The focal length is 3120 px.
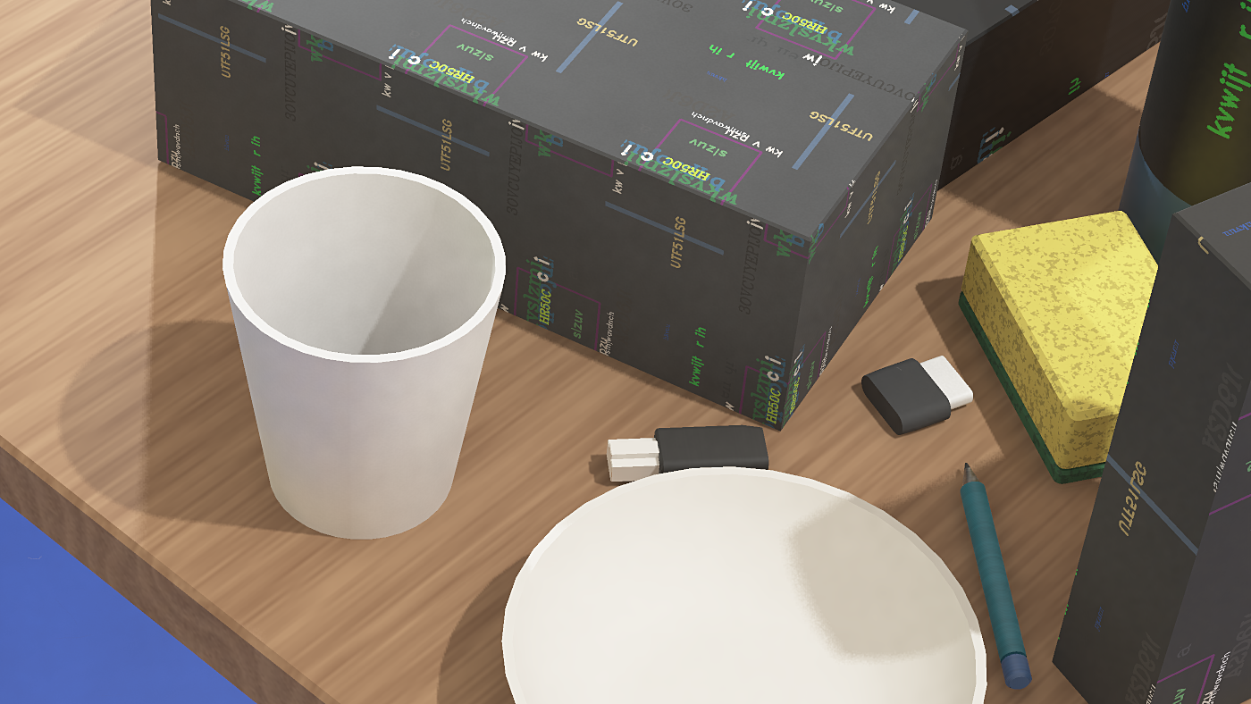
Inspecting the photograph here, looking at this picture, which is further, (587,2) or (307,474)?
(587,2)

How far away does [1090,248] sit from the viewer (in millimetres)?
1008

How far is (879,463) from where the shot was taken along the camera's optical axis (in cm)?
97.9

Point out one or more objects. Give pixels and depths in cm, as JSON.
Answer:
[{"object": "cup", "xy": [363, 297], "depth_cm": 95.2}, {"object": "plug", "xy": [687, 451], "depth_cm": 96.0}]

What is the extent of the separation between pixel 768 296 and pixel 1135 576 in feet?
0.489

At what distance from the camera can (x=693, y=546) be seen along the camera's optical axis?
92.9 centimetres

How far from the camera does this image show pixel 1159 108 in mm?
1011

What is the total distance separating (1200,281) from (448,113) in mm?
271

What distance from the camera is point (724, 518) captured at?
0.930 metres

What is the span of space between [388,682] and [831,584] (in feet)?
0.441

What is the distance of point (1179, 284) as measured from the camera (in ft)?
2.639

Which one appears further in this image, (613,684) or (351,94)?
(351,94)

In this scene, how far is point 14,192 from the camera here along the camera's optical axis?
3.402ft

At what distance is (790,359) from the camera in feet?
3.155

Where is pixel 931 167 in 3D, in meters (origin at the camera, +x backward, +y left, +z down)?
(-1.029, -0.101, -0.061)

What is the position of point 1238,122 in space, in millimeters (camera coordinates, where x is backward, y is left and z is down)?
(-983, -194, -72)

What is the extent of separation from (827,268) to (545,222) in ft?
0.298
